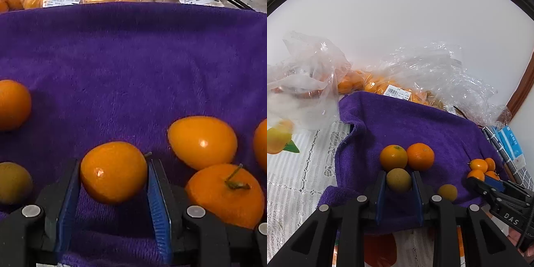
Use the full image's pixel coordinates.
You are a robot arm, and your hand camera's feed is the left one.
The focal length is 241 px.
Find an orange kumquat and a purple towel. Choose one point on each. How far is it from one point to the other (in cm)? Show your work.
Orange kumquat: pixel (113, 171), depth ~ 10.4 cm
Purple towel: pixel (128, 58), depth ~ 21.4 cm
Offset across the image ~ 7.3 cm
Depth offset = 21.4 - 10.4 = 11.0 cm
Straight-line distance = sqrt(offset across the image**2 + depth offset**2) = sqrt(7.3**2 + 11.0**2) = 13.2 cm
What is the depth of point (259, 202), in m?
0.09
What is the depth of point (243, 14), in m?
0.20
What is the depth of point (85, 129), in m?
0.17
